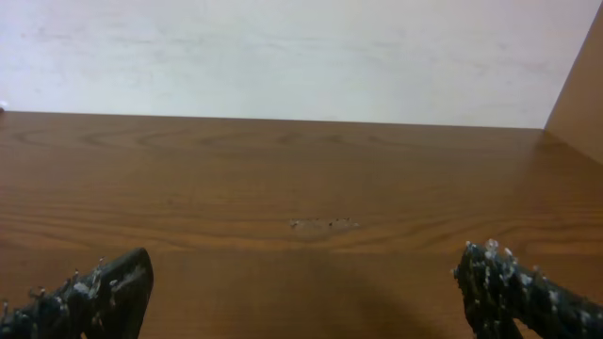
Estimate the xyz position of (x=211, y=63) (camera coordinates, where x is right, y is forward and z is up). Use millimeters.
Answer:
(-159, 556, 190)

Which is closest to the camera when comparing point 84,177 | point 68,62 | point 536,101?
point 84,177

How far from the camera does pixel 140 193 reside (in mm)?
392

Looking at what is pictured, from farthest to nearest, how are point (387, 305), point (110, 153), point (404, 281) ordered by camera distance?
point (110, 153), point (404, 281), point (387, 305)

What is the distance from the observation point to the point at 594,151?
0.54m

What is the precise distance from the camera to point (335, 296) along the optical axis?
0.28 meters

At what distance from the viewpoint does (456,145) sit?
55.6 centimetres

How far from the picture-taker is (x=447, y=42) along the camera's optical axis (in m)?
0.55

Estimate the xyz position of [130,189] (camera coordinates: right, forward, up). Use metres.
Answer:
(-0.220, 0.397, -0.029)

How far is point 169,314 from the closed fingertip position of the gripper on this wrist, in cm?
21.4

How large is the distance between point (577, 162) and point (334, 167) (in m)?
0.43

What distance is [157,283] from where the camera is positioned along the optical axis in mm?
281

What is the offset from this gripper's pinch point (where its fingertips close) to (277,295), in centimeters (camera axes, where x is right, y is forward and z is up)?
(-1.9, 18.3, -8.1)

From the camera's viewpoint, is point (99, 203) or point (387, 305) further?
point (99, 203)

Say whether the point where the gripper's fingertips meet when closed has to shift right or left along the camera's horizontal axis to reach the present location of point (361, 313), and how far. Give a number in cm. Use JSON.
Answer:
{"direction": "right", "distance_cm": 5.5}

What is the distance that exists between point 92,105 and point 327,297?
1.894 ft

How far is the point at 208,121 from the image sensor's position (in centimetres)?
59.1

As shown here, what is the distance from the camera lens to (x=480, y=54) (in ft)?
1.86

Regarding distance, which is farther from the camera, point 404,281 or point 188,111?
point 188,111

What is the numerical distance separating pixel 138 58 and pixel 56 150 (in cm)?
20.6

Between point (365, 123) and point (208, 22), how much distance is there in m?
0.34

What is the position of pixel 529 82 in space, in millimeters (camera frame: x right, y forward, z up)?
(452, 594, 168)

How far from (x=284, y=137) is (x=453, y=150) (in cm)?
30.3

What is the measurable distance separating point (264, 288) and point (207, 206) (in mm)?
140

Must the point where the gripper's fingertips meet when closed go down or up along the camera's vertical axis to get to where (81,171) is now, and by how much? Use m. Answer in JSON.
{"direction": "up", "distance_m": 0.029}

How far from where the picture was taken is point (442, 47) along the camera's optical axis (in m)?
0.56

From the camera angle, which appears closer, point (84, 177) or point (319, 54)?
point (84, 177)
